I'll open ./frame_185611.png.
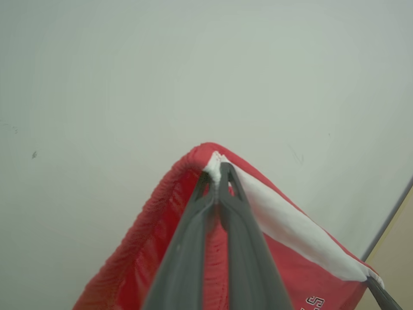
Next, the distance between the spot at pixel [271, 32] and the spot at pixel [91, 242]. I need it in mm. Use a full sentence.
Going straight from the spot at pixel [271, 32] to the spot at pixel [91, 242] covers 461mm.
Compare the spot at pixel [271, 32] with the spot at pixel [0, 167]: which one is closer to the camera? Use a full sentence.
Between the spot at pixel [271, 32] and the spot at pixel [0, 167], the one more in the foreground is the spot at pixel [0, 167].
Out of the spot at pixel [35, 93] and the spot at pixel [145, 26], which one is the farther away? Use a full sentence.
Given the spot at pixel [35, 93] and the spot at pixel [145, 26], the farther one from the lens is the spot at pixel [145, 26].
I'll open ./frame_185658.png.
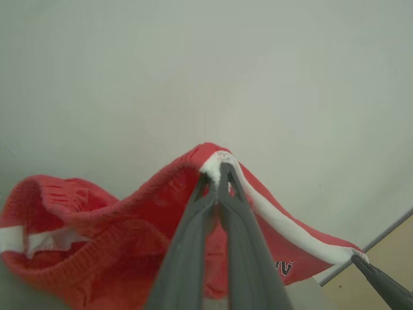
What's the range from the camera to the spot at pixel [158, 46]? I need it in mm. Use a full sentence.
From the lens, the spot at pixel [158, 46] is about 297mm away.
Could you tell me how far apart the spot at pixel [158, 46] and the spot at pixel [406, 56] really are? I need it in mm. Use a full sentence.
The distance of the spot at pixel [158, 46] from the spot at pixel [406, 56] is about 547mm.
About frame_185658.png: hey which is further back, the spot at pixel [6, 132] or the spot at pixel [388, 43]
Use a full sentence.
Depth comparison of the spot at pixel [6, 132] and the spot at pixel [388, 43]: the farther is the spot at pixel [388, 43].
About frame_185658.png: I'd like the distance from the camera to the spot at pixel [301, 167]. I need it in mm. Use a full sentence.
The distance from the camera to the spot at pixel [301, 167] is 512mm.
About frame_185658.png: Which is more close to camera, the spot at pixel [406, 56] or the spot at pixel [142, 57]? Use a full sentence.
Comparing the spot at pixel [406, 56] with the spot at pixel [142, 57], the nearer to the camera is the spot at pixel [142, 57].
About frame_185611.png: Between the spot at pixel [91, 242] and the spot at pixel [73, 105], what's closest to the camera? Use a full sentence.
Of the spot at pixel [91, 242] and the spot at pixel [73, 105], the shallower in depth is the spot at pixel [73, 105].
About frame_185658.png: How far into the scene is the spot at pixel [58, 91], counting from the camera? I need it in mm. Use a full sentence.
The spot at pixel [58, 91] has a depth from the camera of 282mm.
